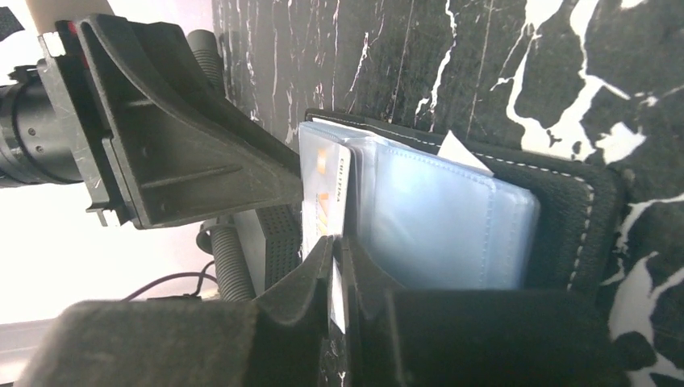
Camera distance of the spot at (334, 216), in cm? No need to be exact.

The depth is 15 centimetres.

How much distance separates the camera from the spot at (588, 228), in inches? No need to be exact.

Roughly 3 inches from the viewpoint.

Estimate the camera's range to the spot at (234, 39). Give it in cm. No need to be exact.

That's 40 centimetres.

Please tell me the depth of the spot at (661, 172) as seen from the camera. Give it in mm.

I'd say 61 millimetres.

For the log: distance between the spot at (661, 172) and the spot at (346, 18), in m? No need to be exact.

About 0.13 metres, straight-line.

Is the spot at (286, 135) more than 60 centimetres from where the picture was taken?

no

